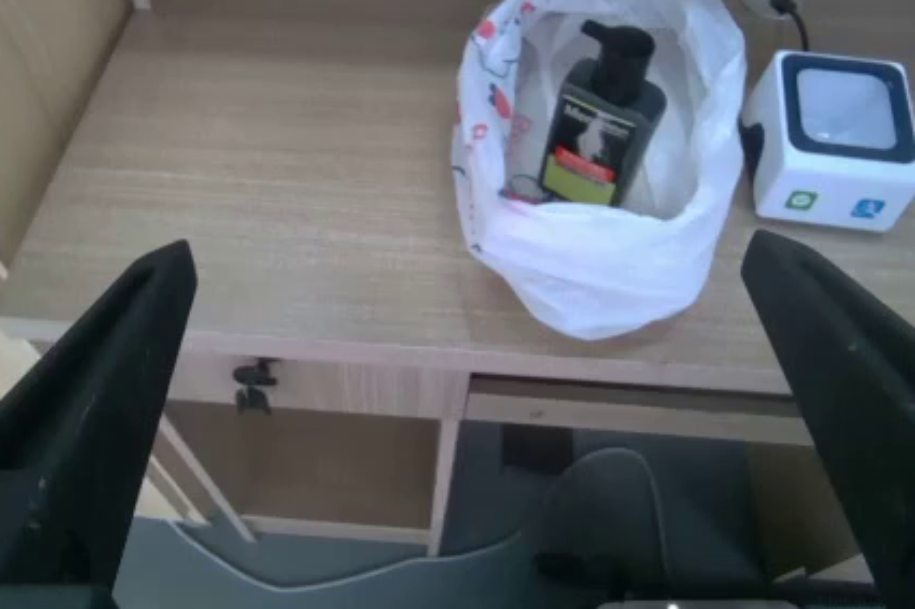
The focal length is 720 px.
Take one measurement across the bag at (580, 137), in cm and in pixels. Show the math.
True span ≈ 19.7 cm
Opposite edges: (455, 132), (739, 144)
Apparent span = √((739 − 455)² + (144 − 132)²) = 284 px
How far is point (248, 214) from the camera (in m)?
0.510
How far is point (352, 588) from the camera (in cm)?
103.5
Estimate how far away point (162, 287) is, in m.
0.116
